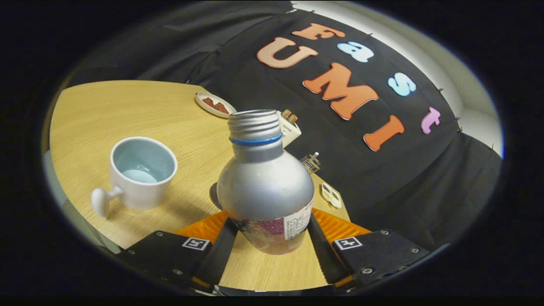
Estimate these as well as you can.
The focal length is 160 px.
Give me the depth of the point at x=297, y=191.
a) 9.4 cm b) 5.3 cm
a) 9.4 cm
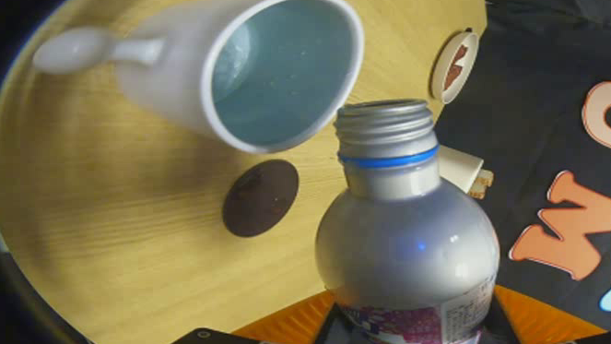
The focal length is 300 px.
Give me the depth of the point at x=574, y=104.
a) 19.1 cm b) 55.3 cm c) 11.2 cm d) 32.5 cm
b) 55.3 cm
